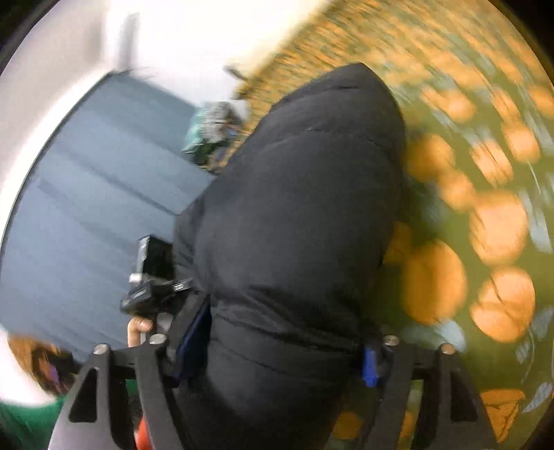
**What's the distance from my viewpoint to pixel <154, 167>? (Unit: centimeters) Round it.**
170

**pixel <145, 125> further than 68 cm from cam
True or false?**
true

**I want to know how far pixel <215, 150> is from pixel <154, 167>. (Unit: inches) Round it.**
24

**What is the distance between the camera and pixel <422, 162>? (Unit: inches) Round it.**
7

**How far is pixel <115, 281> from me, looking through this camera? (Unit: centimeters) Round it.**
145

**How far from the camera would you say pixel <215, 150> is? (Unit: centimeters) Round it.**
192

